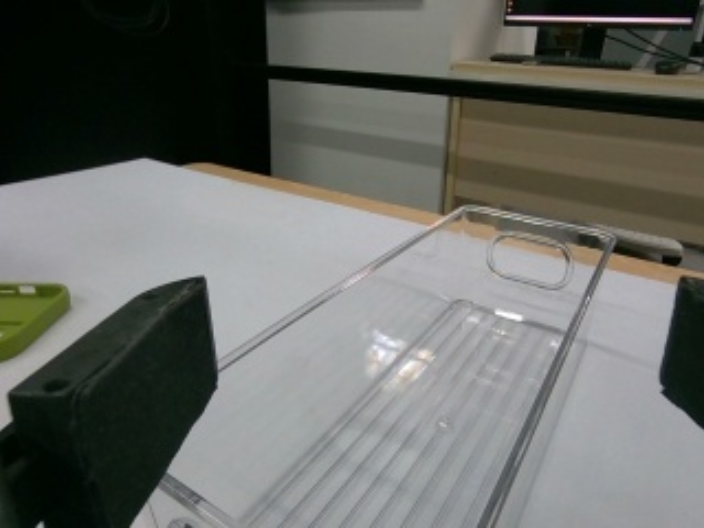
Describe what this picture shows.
A clear plastic bin with a ribbed bottom sits on a white-covered table between two dark gripper fingers, with a green object at the left and a desk with a monitor in the background.
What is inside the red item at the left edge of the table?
That item is green, not red.
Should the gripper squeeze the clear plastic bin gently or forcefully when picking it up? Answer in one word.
Gently
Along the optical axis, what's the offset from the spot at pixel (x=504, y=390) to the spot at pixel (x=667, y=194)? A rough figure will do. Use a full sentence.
Compared with the spot at pixel (x=504, y=390), the spot at pixel (x=667, y=194) is farther from the lens by 3 feet.
